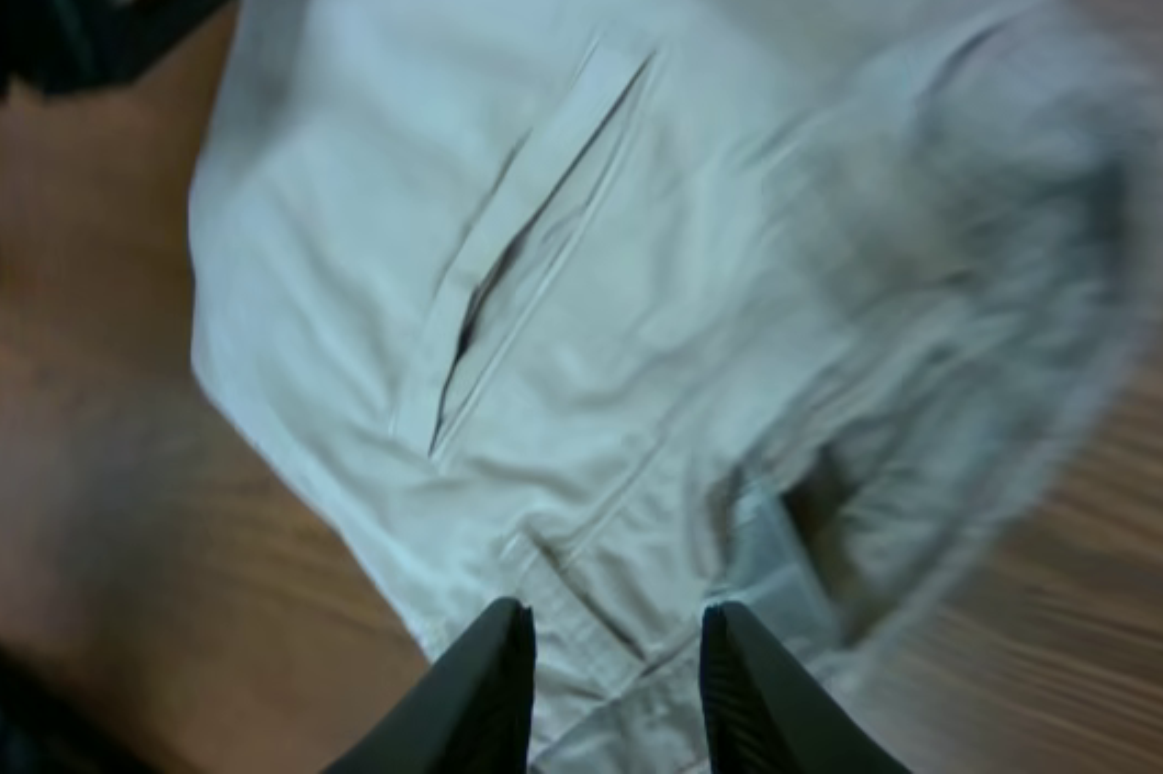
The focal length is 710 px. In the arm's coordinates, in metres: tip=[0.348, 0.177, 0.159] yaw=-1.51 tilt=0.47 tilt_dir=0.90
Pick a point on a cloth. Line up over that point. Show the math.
Cloth: at (657, 248)
Going straight down, the gripper lands at: (786, 423)
Gap right in the image ≈ -0.048 m
Gap up in the image ≈ 0.062 m
Image right, in the arm's axes = (cos(yaw), sin(yaw)) = (cos(-1.51), sin(-1.51)) = (0.061, -0.998)
Image up, in the arm's axes = (-sin(yaw), cos(yaw)) = (0.998, 0.061)
Move = gap right × image right + gap up × image up = -0.048 × (0.061, -0.998) + 0.062 × (0.998, 0.061) = (0.059, 0.052) m
New position = tip + move = (0.348, 0.177) + (0.059, 0.052) = (0.407, 0.229) m
Distance to move = √(0.059² + 0.052²) = 0.079 m
Lined up before the move (within 0.02 m)? 0.079 ≥ 0.02, so no
